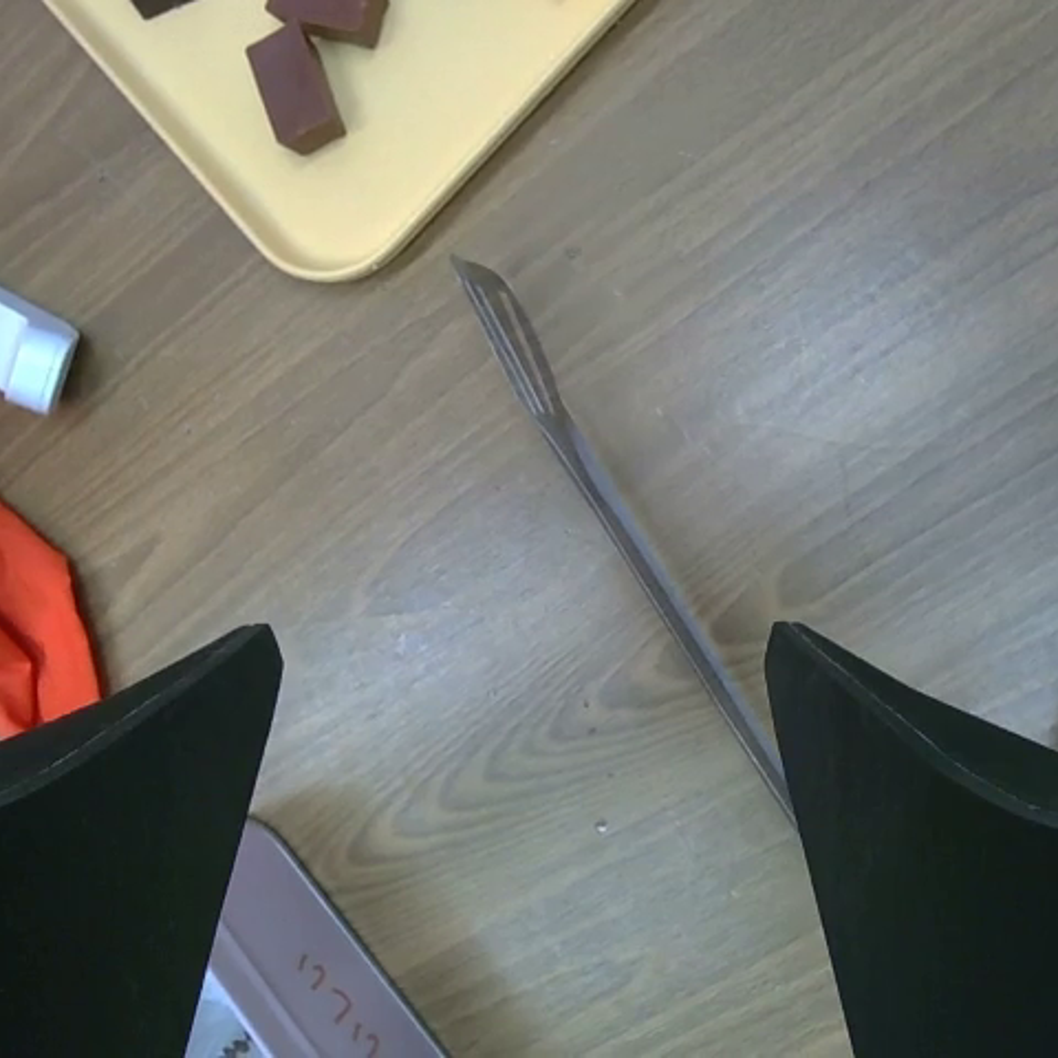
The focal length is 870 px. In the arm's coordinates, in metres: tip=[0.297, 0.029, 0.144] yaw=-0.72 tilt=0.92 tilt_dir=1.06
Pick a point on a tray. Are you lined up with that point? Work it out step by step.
Tray: pixel (439, 133)
Going straight down, the gripper lands at: (644, 603)
Gap right in the picture ≈ -0.064 m
Gap up in the picture ≈ 0.154 m
Picture right, in the arm's axes = (cos(yaw), sin(yaw)) = (cos(-0.72), sin(-0.72)) = (0.752, -0.659)
Picture up, in the arm's axes = (-sin(yaw), cos(yaw)) = (0.659, 0.752)
Move = gap right × picture right + gap up × picture up = -0.064 × (0.752, -0.659) + 0.154 × (0.659, 0.752) = (0.053, 0.158) m
Goal = tip + move = (0.297, 0.029) + (0.053, 0.158) = (0.350, 0.187) m
Distance to move = √(0.053² + 0.158²) = 0.167 m
Lined up (within 0.02 m)? 0.167 ≥ 0.02, so no
